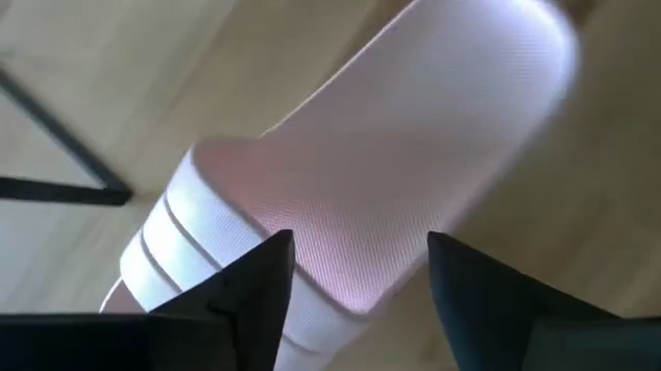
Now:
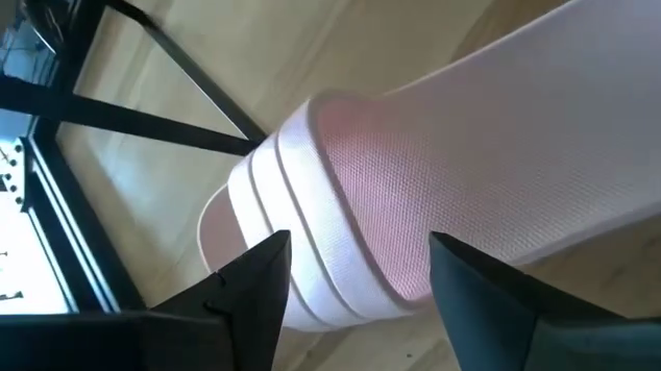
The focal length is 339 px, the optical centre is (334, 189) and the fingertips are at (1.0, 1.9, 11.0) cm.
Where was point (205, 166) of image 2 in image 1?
[45, 217]
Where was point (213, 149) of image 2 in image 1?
[52, 200]
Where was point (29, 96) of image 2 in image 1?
out of view
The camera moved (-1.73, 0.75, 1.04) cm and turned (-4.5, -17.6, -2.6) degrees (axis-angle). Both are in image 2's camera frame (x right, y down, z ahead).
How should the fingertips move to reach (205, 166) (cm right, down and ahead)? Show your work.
Match in image 1: (45, 217)
Lens distortion: small, but there's too little parallax to triangulate reliably
Depth by eye: about 24.8 cm
Right of the camera = (x - centre x) * depth / focal length = (205 - 334) * 24.8 / 339 = -9.4 cm
Down from the camera = (y - centre y) * depth / focal length = (166 - 189) * 24.8 / 339 = -1.7 cm
From the fingertips = (right, down, depth) - fingertips = (-9.4, -1.7, 24.8) - (1.0, 1.9, 11.0) = (-10.4, -3.6, 13.8) cm
Between the fingers? no
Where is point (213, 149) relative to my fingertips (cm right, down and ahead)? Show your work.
Match in image 1: (52, 200)
Lens distortion: small, but there's too little parallax to triangulate reliably
Depth by eye: about 17.1 cm
Right of the camera = (x - centre x) * depth / focal length = (213 - 334) * 17.1 / 339 = -6.1 cm
Down from the camera = (y - centre y) * depth / focal length = (149 - 189) * 17.1 / 339 = -2.0 cm
From the fingertips = (right, down, depth) - fingertips = (-6.1, -2.0, 17.1) - (1.0, 1.9, 11.0) = (-7.1, -3.9, 6.1) cm
Between the fingers? no
